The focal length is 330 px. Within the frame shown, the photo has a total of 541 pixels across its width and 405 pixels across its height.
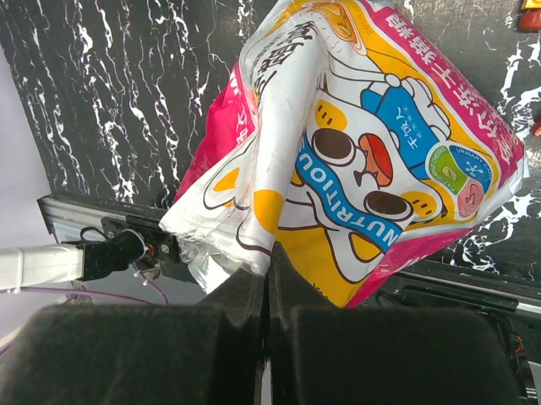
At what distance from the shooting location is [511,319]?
40.7 cm

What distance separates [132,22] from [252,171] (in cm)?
46.5

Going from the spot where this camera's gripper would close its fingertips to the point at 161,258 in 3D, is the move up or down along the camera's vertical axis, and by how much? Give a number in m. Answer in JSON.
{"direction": "down", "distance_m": 0.087}

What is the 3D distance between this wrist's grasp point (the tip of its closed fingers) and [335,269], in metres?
0.036

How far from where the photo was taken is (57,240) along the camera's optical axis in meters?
0.836

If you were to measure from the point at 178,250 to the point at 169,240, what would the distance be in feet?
0.098

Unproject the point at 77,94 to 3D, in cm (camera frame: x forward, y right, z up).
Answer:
(58.8, -34.7, 20.1)

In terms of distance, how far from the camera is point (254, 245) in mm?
112

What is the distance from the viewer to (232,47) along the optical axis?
42.9 centimetres

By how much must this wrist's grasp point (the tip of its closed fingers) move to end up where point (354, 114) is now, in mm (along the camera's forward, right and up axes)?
(25, 46, 68)

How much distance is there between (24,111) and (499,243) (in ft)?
2.826

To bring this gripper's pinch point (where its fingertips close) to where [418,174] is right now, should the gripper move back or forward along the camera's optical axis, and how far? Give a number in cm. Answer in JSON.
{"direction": "forward", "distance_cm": 4.3}

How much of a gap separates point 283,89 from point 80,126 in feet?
1.985

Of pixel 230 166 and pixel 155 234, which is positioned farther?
pixel 155 234

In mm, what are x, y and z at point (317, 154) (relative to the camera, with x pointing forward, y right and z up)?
(160, 22, 25)

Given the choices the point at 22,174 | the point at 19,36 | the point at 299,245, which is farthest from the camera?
the point at 22,174

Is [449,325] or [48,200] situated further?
[48,200]

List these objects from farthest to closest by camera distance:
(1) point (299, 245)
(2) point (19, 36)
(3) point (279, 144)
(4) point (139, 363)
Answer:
(2) point (19, 36) > (1) point (299, 245) > (3) point (279, 144) > (4) point (139, 363)

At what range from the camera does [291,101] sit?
142 mm

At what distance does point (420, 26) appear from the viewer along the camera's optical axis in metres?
0.333

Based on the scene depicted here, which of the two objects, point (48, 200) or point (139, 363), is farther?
point (48, 200)

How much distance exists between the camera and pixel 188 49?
1.498 feet

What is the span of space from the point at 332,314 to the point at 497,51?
1.271 feet

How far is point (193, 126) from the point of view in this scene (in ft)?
1.661

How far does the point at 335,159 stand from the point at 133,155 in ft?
1.675

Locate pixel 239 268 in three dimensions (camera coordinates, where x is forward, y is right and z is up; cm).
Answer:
(10.8, -1.0, -2.1)

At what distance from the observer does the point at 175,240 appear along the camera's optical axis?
0.637 meters
